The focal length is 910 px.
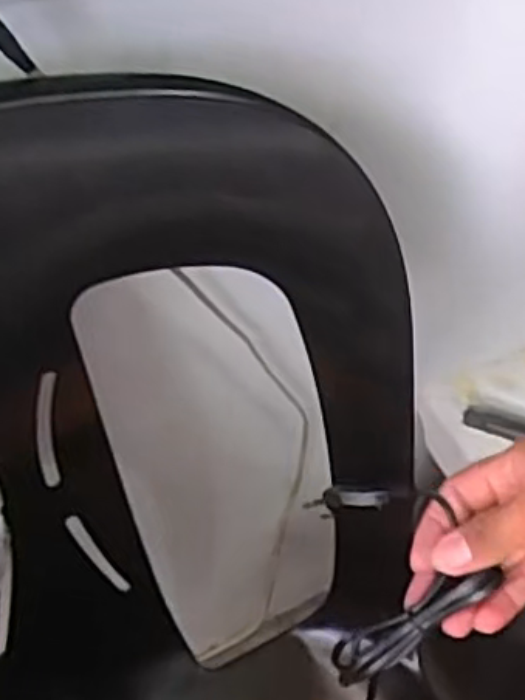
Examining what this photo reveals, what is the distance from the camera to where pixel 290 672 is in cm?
60.0

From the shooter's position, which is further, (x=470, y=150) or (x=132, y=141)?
(x=470, y=150)

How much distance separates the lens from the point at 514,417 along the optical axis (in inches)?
32.87

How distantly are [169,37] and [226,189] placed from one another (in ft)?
0.28

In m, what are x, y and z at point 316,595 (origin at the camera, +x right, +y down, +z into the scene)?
(0.062, 0.275, 1.042)

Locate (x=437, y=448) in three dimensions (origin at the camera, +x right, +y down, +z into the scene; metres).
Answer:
(0.165, 0.092, 0.854)

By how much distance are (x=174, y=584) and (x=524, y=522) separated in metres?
0.55

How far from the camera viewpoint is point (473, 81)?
0.61m

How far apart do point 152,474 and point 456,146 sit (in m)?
0.35

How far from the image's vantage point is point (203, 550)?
882mm

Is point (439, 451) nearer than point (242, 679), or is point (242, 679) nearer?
point (242, 679)

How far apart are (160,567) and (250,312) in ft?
1.14

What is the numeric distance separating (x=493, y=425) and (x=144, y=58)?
508 mm

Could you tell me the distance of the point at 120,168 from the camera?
1.497 feet

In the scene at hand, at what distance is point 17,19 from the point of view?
419 millimetres

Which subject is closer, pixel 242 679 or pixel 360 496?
pixel 360 496

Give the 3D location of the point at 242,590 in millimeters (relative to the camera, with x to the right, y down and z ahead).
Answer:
(-20, 252, 978)

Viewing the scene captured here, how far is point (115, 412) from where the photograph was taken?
662 mm

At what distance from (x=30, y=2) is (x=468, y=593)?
0.35 m

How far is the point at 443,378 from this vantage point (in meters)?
0.84

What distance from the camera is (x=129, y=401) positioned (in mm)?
658

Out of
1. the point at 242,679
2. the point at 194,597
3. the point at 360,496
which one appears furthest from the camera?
the point at 194,597

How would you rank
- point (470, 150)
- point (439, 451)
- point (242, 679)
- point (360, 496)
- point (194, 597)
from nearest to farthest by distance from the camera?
point (360, 496) → point (242, 679) → point (470, 150) → point (439, 451) → point (194, 597)
